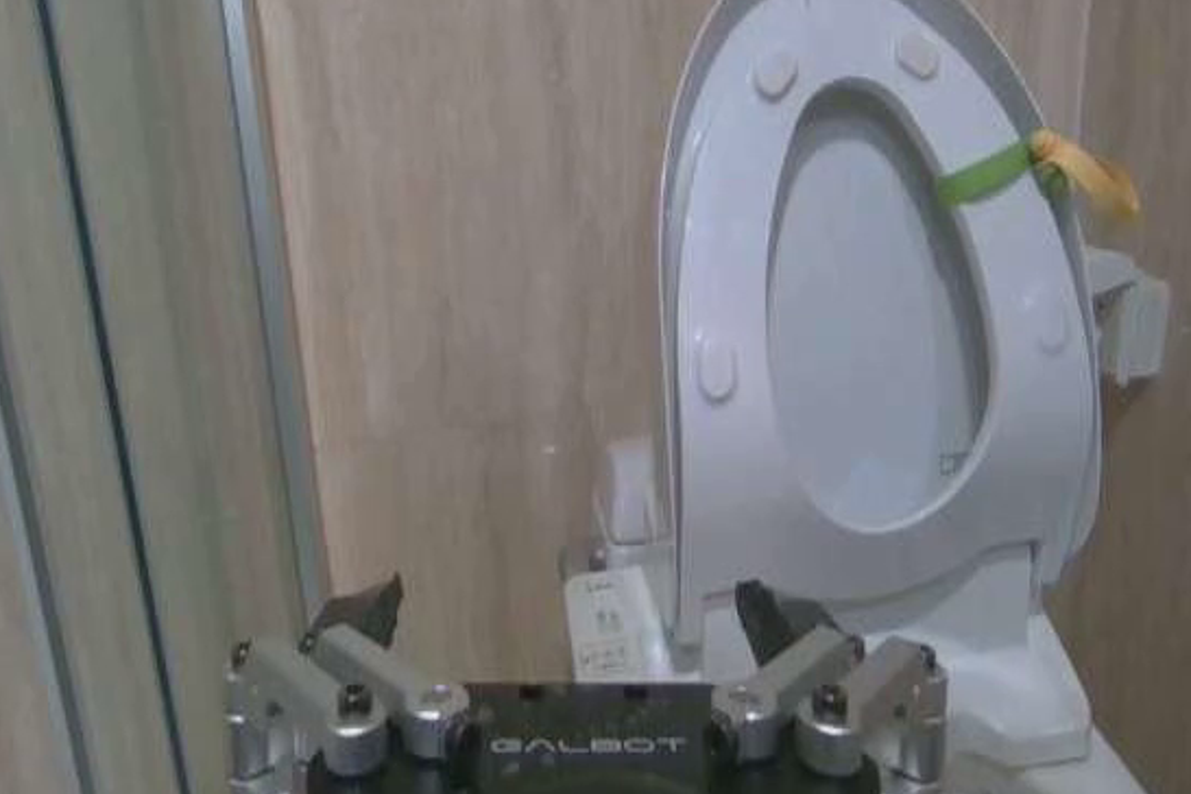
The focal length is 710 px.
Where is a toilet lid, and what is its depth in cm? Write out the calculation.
Position in the image: (882, 380)
Opposite edges: (662, 293), (1082, 269)
Apparent span = sqrt((1082 - 662)^2 + (293 - 269)^2) = 421 px
Real span ≈ 37.2 cm
Depth = focal length * real span / apparent span = 710 * 37.2 / 421 = 62.7 cm
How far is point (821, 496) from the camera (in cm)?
69.5
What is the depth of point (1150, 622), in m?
0.919
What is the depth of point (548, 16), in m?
0.881
